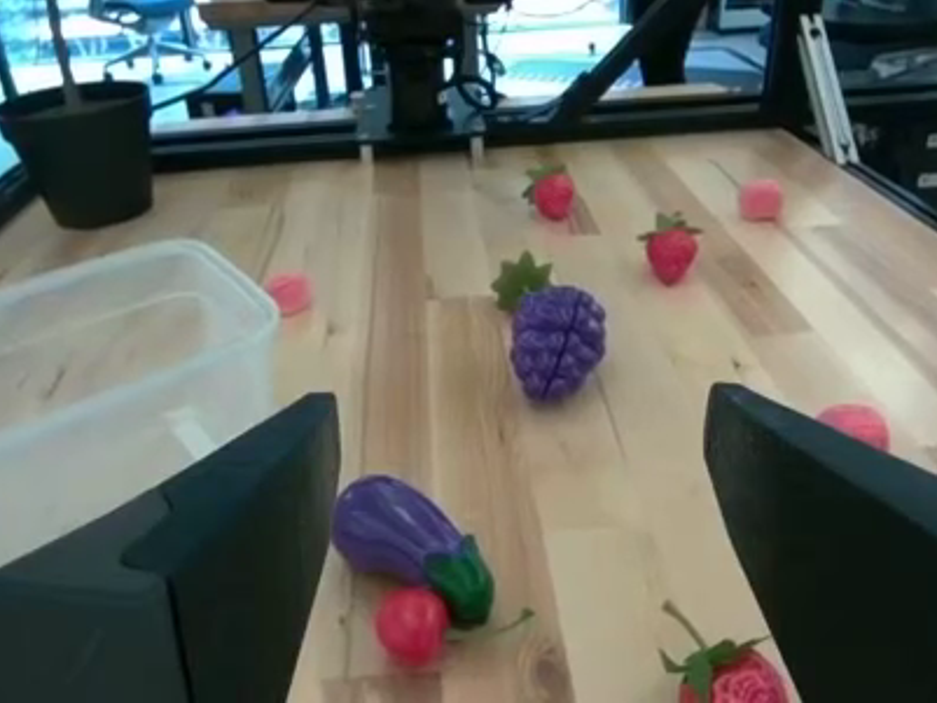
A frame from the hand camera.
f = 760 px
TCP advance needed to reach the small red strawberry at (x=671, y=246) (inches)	14.7
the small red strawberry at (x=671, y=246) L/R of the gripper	right
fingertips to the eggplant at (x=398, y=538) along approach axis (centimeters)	13.6
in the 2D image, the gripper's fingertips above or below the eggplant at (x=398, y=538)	above
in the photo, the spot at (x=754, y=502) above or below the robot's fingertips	below
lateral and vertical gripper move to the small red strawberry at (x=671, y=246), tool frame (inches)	right by 5.2; down by 3.3
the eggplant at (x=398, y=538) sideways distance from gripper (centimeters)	left by 2.9
